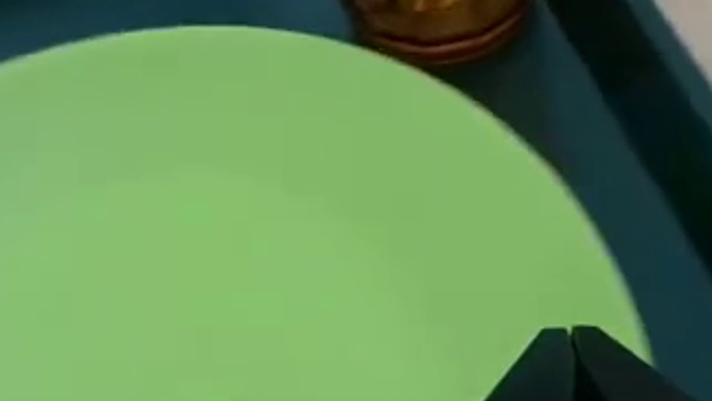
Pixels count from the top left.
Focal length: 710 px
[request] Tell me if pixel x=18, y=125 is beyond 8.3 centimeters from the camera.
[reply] yep
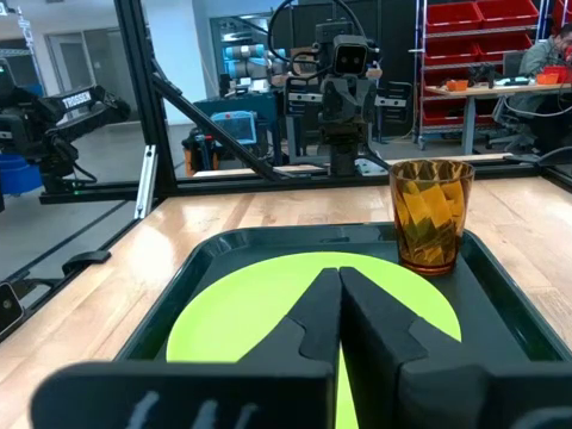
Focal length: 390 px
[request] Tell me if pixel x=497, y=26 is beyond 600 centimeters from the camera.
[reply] nope
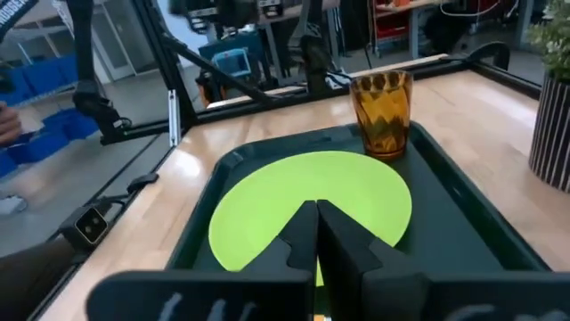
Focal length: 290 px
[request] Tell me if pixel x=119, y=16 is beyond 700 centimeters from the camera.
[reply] nope
